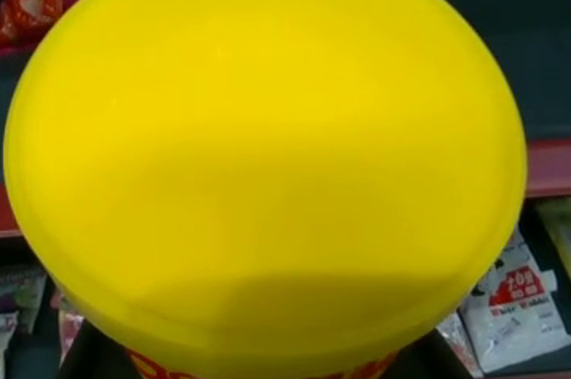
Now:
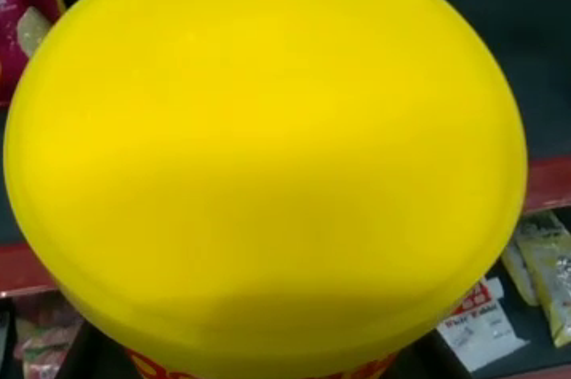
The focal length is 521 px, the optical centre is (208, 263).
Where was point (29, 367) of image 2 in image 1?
[64, 315]
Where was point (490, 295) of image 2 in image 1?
[542, 287]
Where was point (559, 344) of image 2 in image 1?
out of view
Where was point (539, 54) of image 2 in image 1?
out of view
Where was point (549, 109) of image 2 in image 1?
out of view
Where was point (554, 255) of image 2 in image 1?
out of view
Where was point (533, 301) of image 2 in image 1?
out of view
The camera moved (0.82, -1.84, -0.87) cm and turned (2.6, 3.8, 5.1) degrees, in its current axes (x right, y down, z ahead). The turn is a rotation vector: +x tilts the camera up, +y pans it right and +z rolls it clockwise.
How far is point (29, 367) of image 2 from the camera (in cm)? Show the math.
Match in image 1: (64, 315)
Lens distortion: small
Without the rotation = (64, 315) rotated by (-2.6, -3.8, -5.1) degrees = (32, 355)
Parallax in y = 355 - 367 = -12 px
Pixels from centre = 355 - 263 = 92 px
Depth = (focal length × move down - pixels from centre × move ahead) / parallax = (521 × (-1.84) - 92 × (-0.87)) / (-12) = (-958.64 - (-80.04)) / (-12) = -878.6 / (-12) = 73.2 cm
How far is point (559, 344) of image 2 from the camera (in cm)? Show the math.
Match in image 1: out of view, so can't triangulate
Depth ≈ 73.8 cm
